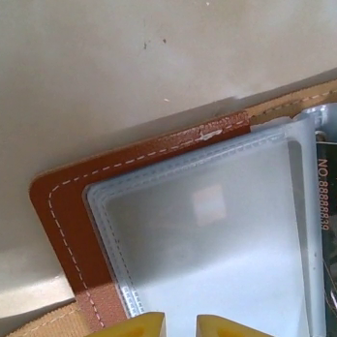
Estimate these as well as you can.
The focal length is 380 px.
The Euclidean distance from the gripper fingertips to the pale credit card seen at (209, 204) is 33mm.
